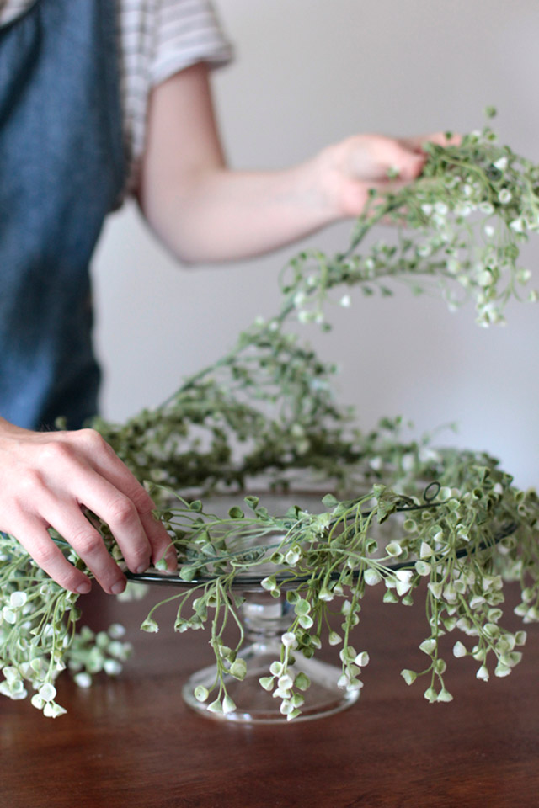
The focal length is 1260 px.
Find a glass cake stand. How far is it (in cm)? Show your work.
Position in the image: (269, 633)
Edges: (266, 720), (273, 495)
Span in the image = √((273 - 266)² + (720 - 495)²) = 225 px
Real span ≈ 15.0 cm
Depth = focal length × real span / span in the image = 1260 × 15.0 / 225 = 84.0 cm
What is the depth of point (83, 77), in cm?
118.7
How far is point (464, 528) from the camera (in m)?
0.703
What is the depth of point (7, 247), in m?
1.159
